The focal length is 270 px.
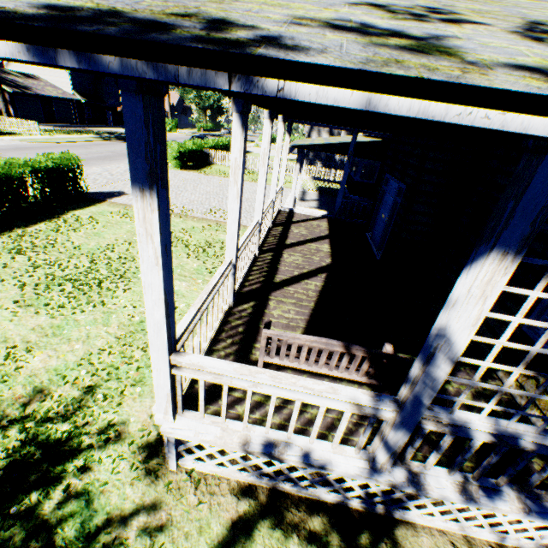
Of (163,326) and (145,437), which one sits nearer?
(163,326)

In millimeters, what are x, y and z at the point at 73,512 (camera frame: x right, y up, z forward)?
(-2357, -2800, 3217)

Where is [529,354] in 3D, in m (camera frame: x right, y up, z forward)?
(2.04, -0.64, 2.19)

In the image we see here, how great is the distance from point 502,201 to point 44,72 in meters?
59.5

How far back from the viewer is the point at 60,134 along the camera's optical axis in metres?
30.5

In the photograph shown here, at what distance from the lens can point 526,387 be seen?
13.5 feet

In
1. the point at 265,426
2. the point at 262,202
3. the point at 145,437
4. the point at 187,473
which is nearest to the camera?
the point at 265,426

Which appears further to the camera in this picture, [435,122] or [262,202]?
[262,202]

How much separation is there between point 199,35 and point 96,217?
39.9ft

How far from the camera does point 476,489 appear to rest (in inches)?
118

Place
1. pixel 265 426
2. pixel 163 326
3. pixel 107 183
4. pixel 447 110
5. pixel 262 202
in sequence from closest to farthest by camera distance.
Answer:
pixel 447 110
pixel 163 326
pixel 265 426
pixel 262 202
pixel 107 183

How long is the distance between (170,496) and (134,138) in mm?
4088

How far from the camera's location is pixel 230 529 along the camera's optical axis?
3.27 metres

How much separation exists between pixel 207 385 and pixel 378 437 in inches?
87.4

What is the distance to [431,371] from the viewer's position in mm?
2324

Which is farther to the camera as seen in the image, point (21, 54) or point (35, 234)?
point (35, 234)

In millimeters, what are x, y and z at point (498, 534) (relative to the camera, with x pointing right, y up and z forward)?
(2868, -3327, 3496)

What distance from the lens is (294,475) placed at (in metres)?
3.51

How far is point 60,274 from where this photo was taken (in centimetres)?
735

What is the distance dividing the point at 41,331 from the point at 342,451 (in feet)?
19.8

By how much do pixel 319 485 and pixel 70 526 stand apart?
2.94 m

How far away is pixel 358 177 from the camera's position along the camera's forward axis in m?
16.0

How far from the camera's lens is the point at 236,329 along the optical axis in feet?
16.0
